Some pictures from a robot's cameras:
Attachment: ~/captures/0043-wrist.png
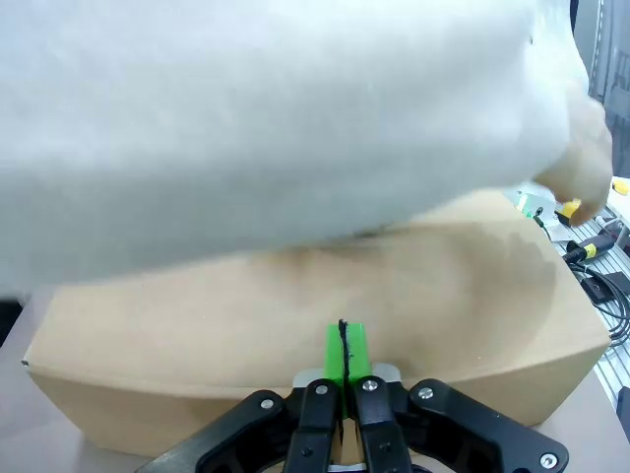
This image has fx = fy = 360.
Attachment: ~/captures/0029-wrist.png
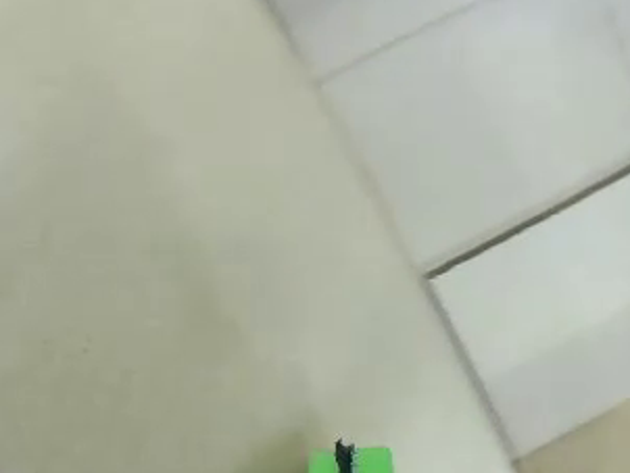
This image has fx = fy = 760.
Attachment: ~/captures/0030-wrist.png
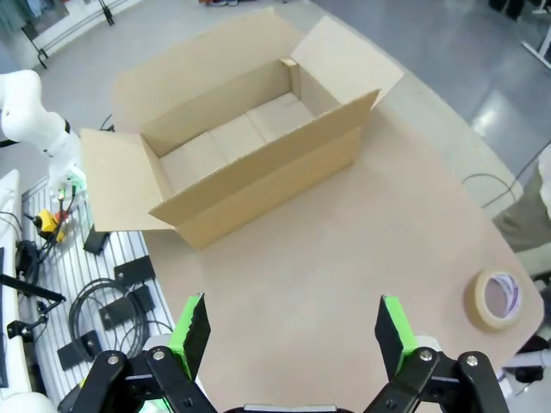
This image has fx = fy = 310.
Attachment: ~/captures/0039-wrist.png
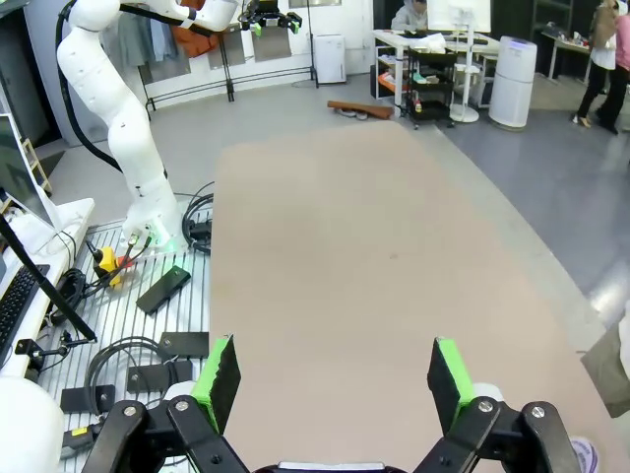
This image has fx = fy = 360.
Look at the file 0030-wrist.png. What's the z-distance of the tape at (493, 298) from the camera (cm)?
I'd say 43.5 centimetres.
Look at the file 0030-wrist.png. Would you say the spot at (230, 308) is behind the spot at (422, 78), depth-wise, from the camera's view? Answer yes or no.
no
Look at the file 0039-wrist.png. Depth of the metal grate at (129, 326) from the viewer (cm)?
77.2 centimetres.
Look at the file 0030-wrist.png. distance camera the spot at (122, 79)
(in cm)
It's 48.9 centimetres away.
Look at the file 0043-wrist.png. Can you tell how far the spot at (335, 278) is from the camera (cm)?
About 21.0 centimetres.
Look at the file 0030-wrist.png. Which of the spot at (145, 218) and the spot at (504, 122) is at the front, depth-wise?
Closer: the spot at (145, 218)
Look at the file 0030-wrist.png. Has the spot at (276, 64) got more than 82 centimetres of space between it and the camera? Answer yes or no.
no
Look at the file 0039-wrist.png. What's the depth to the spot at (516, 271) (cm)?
62.0 centimetres.
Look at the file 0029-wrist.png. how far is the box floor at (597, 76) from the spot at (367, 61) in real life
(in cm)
About 9.8 centimetres.
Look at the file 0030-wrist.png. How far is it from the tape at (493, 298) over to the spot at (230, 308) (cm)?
Around 45.7 centimetres.
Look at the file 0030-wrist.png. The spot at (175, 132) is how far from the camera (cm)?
62.8 centimetres or so.
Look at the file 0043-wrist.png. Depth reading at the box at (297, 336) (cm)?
The depth is 17.6 centimetres.
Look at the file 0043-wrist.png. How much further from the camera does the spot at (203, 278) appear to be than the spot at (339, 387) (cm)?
The spot at (203, 278) sits 9.6 centimetres further back.
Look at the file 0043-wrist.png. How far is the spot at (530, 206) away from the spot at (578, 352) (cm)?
They're about 60.3 centimetres apart.
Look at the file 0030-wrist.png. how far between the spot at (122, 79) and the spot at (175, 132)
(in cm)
17.1 centimetres or so.
